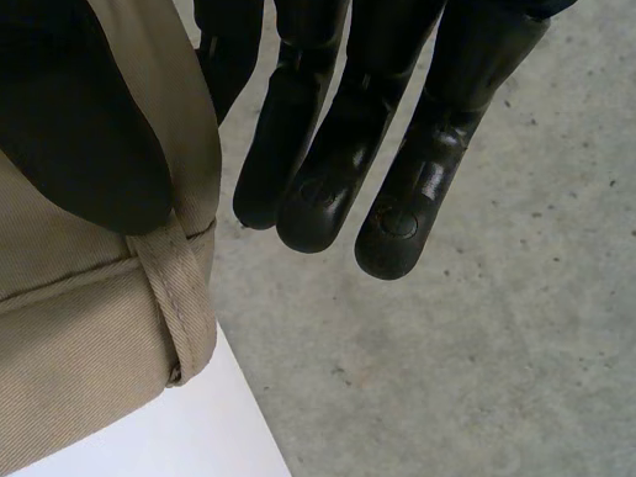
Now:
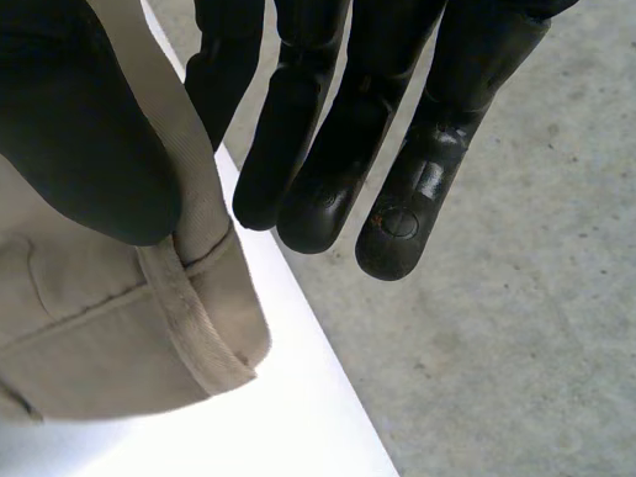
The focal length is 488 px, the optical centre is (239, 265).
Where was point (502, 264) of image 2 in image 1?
[443, 245]
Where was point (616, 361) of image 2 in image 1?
[563, 366]
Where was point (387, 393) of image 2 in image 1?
[297, 404]
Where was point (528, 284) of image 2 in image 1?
[471, 271]
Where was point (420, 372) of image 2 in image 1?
[339, 378]
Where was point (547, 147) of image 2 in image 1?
[504, 104]
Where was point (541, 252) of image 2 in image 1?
[489, 232]
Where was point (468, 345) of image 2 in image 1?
[398, 345]
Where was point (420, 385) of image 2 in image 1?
[338, 394]
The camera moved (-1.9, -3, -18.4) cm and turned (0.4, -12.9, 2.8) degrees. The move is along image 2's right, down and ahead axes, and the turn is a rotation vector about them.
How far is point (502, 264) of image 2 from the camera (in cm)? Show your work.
Match in image 1: (443, 245)
Lens distortion: small
Without the rotation = (443, 245) rotated by (-0.4, 12.9, -2.8) degrees = (587, 232)
Disparity in x = 587 − 502 = 85 px
Pixels from centre = 587 − 239 = 348 px
Depth = (focal length × move right − pixels from centre × move ahead) ÷ disparity = (488 × (-1.9) − 348 × (-18.4)) ÷ 85 = (-927.2 − (-6403.2)) ÷ 85 = 5476 ÷ 85 = 64.4 cm
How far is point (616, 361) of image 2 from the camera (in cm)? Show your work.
Match in image 1: (563, 366)
Lens distortion: small
Without the rotation = (563, 366) rotated by (-0.4, 12.9, -2.8) degrees = (760, 369)
Disparity in x = 760 − 616 = 144 px
Pixels from centre = 760 − 239 = 521 px
Depth = (focal length × move right − pixels from centre × move ahead) ÷ disparity = (488 × (-1.9) − 521 × (-18.4)) ÷ 144 = (-927.2 − (-9586.4)) ÷ 144 = 8659.2 ÷ 144 = 60.1 cm
